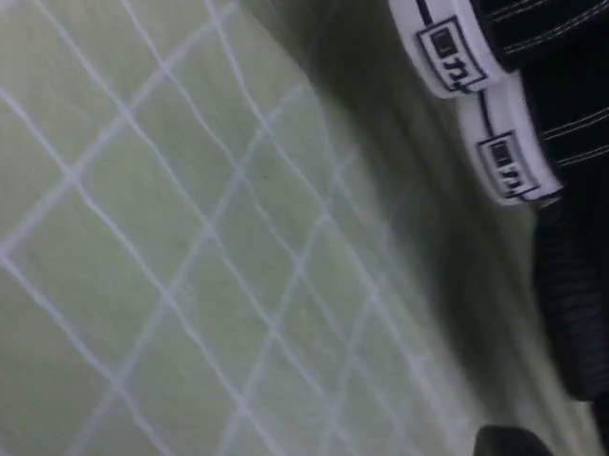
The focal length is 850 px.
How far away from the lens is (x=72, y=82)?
0.944ft

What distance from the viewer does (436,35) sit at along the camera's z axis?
32.4 cm

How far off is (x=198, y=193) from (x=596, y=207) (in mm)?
164

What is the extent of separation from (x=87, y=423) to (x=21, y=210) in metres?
0.064

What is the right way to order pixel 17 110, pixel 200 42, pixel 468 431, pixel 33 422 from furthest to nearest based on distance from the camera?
pixel 468 431
pixel 200 42
pixel 17 110
pixel 33 422

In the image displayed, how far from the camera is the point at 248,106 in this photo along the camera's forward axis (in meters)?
0.394

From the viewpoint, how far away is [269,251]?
0.359 meters

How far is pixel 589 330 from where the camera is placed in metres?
0.371

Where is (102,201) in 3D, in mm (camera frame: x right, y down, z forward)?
(-65, -9, 276)

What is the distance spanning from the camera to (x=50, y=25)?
0.290 metres

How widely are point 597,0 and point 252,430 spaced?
19.5 cm

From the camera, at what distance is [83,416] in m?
0.234

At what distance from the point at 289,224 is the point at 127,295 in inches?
5.06

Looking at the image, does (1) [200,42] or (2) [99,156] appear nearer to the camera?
(2) [99,156]

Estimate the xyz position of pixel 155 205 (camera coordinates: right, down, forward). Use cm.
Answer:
(-5.3, -0.8, 30.1)

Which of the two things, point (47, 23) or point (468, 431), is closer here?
point (47, 23)

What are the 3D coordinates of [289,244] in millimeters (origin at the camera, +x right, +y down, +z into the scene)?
(-7, 7, 378)

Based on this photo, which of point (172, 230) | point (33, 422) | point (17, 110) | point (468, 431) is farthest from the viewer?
point (468, 431)

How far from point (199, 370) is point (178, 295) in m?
0.027

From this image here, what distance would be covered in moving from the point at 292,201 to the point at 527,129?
4.33 inches

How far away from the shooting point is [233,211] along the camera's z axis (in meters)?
0.348

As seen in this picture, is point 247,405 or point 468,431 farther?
point 468,431

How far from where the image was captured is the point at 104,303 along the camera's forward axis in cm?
25.8
